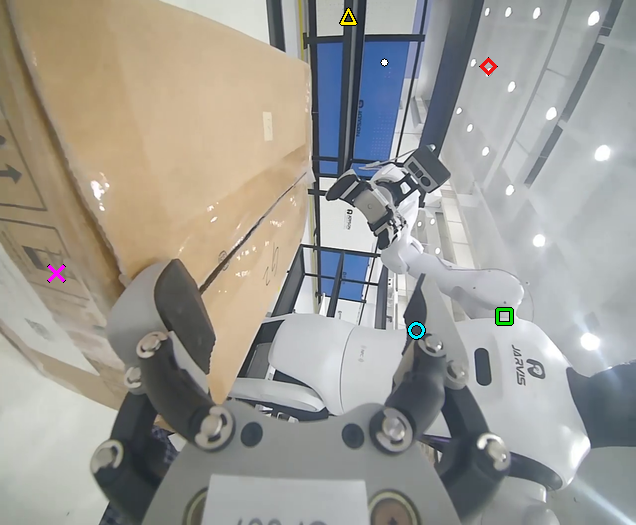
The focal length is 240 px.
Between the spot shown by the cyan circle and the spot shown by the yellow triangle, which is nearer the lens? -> the spot shown by the cyan circle
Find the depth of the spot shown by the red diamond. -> 493.4 centimeters
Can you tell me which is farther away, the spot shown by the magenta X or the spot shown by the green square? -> the spot shown by the green square
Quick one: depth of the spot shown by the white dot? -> 213.0 centimeters
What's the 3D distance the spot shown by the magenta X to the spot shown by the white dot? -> 292.3 centimeters
